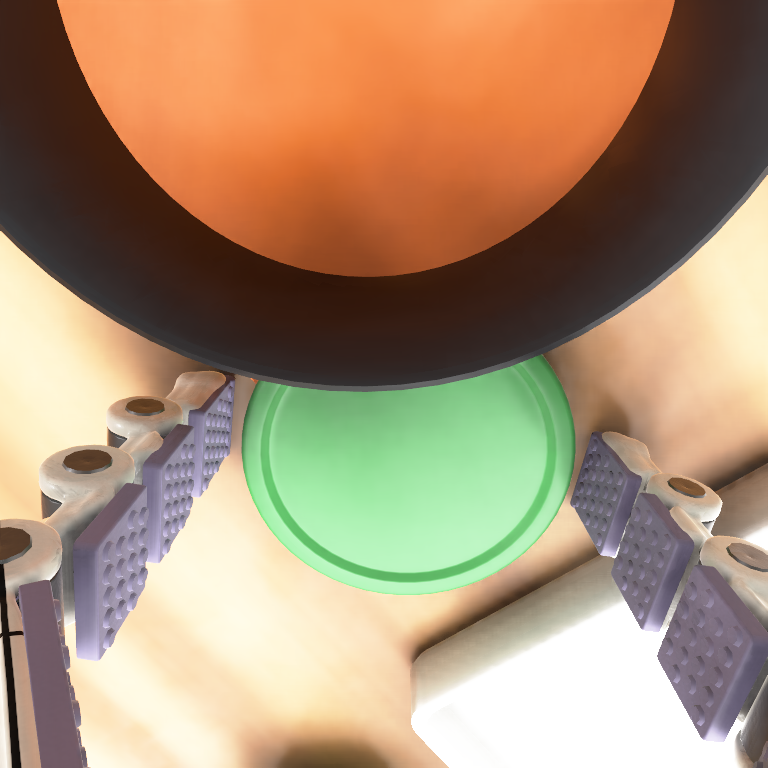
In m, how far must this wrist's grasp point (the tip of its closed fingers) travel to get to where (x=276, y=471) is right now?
0.035

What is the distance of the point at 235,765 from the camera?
0.668ft

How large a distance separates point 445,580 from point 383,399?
55 millimetres

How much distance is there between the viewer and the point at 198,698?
19.3 cm

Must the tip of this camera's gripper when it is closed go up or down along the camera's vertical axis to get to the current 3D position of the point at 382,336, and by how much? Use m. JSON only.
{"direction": "up", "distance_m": 0.028}

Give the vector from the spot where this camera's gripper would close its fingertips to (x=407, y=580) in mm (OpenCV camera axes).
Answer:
(0, 35, 16)

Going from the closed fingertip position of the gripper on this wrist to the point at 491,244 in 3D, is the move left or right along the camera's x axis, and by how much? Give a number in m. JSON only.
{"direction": "right", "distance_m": 0.018}

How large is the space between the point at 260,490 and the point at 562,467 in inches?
3.03

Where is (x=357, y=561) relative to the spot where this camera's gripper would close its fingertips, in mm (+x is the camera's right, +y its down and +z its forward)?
(-14, 30, 16)

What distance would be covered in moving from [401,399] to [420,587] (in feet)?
0.181

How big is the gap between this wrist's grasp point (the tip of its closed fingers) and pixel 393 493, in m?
0.013

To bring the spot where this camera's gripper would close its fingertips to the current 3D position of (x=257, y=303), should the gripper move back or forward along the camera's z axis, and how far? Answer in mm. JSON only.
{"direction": "back", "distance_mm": 27}

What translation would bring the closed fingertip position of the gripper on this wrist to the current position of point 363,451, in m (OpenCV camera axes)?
(-0.012, -0.002, 0.004)

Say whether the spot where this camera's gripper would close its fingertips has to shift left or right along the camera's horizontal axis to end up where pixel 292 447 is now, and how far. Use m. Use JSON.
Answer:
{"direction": "left", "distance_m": 0.030}

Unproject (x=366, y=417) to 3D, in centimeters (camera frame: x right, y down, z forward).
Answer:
(-0.4, 0.8, 14.9)

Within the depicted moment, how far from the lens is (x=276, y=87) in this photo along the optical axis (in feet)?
0.407

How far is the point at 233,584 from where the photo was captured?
17.7 cm

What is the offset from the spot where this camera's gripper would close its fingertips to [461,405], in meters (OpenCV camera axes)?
(0.013, -0.014, -0.001)

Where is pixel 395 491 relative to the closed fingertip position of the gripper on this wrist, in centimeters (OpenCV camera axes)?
(-0.3, 0.9, 0.8)

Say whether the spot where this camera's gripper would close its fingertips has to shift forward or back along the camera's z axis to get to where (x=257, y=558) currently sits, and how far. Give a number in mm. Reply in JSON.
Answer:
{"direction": "forward", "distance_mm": 25}
